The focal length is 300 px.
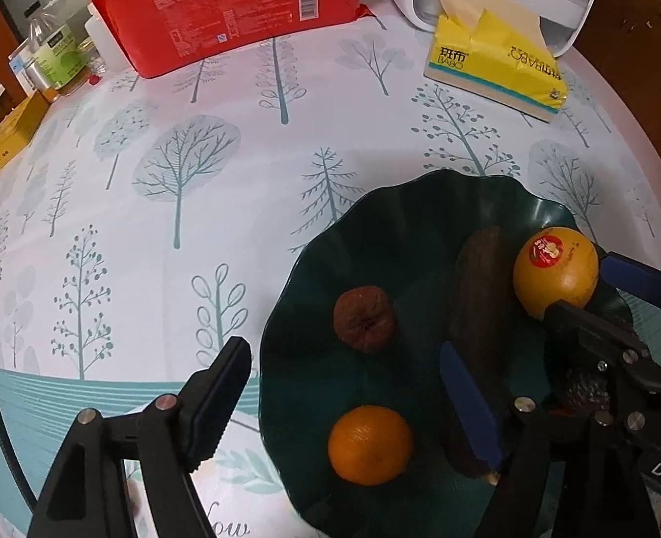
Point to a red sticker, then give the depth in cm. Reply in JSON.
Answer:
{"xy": [547, 252], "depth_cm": 12.8}

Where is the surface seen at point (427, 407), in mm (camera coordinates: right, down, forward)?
(52, 74, 144)

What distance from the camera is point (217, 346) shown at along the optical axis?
16.4 centimetres

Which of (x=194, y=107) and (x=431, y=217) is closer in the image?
(x=431, y=217)

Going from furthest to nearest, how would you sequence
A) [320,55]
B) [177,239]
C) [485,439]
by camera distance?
[320,55], [177,239], [485,439]

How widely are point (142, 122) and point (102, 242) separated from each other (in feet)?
0.427

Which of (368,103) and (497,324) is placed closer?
(497,324)

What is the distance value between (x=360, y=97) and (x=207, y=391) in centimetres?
23.8

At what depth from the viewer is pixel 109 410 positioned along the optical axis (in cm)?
15.0

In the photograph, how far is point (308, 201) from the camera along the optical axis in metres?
0.192

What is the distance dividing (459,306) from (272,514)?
0.516 feet

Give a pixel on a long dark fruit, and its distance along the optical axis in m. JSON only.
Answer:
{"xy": [483, 304], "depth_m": 0.125}

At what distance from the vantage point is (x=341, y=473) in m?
0.116

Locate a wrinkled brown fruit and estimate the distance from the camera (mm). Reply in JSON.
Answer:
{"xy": [364, 319], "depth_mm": 136}

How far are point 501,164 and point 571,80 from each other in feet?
0.850

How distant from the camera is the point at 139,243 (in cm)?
18.8

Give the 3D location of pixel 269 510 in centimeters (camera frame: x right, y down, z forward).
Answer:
(-3.7, 14.0, 13.1)

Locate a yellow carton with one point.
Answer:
(10, 137)

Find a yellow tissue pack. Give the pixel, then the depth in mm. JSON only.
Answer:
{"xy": [496, 63], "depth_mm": 185}

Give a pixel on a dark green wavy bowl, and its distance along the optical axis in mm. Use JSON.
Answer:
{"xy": [393, 225], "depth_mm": 163}

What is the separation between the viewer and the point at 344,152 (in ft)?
0.668

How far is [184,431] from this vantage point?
0.067 m

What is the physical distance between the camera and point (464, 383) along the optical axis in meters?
0.088
